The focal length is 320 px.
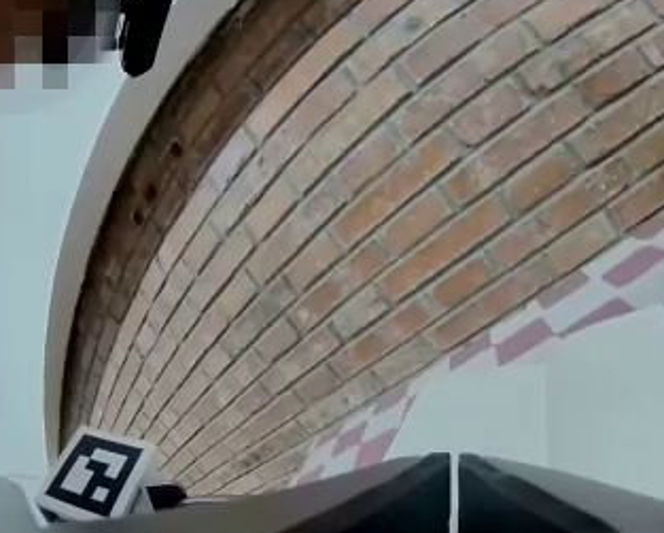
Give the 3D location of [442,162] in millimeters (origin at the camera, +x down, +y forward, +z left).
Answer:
(-152, 433, -149)

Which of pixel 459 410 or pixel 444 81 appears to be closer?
pixel 459 410

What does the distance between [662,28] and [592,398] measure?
1.731 feet

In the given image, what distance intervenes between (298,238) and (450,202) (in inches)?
10.24

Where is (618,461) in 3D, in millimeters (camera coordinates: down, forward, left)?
(131, 129, -176)

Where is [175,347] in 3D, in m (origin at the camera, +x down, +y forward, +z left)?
(0.184, 0.789, 0.386)

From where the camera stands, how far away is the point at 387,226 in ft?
1.61

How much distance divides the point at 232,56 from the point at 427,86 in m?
0.34

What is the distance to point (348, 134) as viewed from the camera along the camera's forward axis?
483mm

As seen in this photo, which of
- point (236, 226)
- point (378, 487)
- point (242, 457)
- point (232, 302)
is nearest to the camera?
point (378, 487)

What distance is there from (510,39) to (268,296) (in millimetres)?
575

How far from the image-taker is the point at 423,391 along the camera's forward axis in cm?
46.7

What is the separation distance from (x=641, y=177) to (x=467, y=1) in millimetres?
361

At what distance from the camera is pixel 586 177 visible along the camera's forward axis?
1.135ft

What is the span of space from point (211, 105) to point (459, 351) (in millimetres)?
611

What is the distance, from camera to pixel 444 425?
34.2 centimetres

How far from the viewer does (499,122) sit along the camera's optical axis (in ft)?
1.26

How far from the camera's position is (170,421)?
3.007 ft

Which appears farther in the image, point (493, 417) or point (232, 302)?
point (232, 302)

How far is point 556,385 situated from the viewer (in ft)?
0.79

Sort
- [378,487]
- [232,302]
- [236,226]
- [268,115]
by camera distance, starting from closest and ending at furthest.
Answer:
[378,487] → [268,115] → [236,226] → [232,302]

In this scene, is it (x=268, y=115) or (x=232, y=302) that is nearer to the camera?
(x=268, y=115)

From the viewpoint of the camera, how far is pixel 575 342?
0.27m
